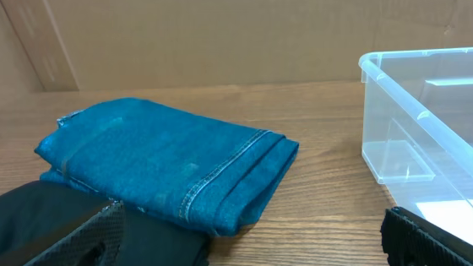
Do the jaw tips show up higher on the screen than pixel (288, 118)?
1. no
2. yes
1
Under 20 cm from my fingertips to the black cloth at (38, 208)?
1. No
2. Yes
1
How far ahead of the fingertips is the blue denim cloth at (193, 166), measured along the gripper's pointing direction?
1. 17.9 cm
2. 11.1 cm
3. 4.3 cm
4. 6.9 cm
1
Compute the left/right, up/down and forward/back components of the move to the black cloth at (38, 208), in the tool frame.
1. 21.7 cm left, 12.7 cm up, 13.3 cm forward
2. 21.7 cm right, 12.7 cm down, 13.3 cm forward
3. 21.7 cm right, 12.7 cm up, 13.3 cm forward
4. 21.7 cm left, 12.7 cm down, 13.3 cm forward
4
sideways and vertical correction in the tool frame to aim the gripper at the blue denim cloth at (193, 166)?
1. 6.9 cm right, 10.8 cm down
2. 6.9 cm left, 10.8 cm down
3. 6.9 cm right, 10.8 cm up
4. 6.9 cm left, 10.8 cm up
2
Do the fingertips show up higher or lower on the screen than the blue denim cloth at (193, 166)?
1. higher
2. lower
2
